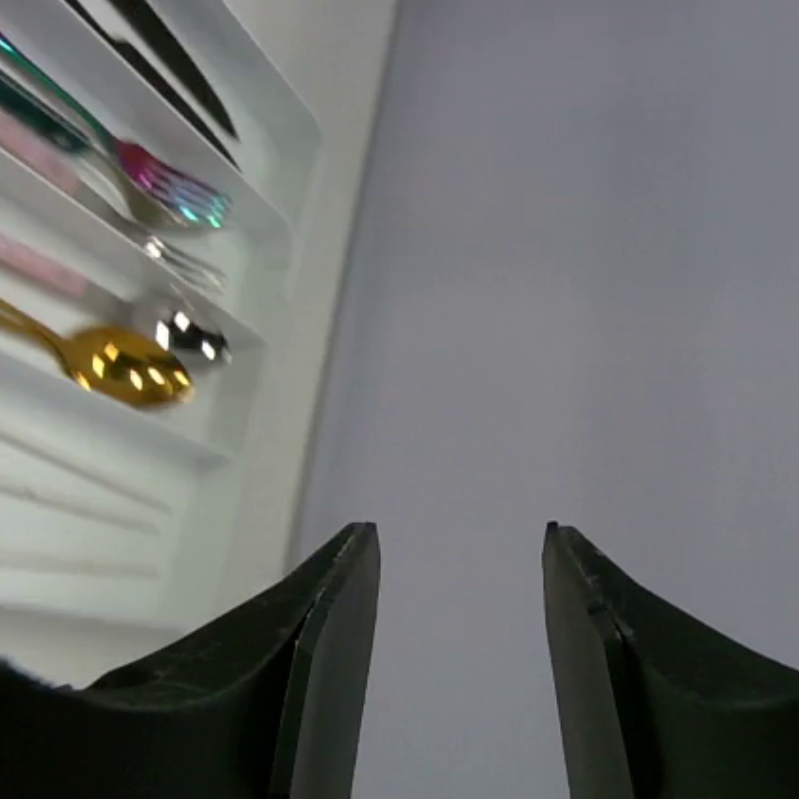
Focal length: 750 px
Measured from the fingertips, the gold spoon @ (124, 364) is three hundred millimetres away.
